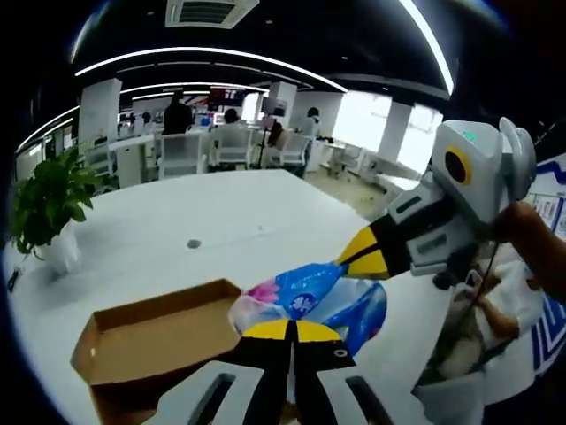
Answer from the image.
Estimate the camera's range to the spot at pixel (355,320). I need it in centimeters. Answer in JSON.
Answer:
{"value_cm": 13.2}
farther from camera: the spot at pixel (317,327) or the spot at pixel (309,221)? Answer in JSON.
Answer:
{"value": "spot at pixel (309,221)"}
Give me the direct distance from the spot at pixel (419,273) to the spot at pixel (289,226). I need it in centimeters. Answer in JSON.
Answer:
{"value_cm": 52.4}
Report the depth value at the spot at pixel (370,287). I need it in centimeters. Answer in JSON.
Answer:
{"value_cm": 14.6}
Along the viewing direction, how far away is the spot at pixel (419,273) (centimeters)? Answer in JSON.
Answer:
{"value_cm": 11.8}
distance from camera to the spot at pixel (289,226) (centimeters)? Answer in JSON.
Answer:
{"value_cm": 62.8}
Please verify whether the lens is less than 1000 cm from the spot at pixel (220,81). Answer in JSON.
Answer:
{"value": true}
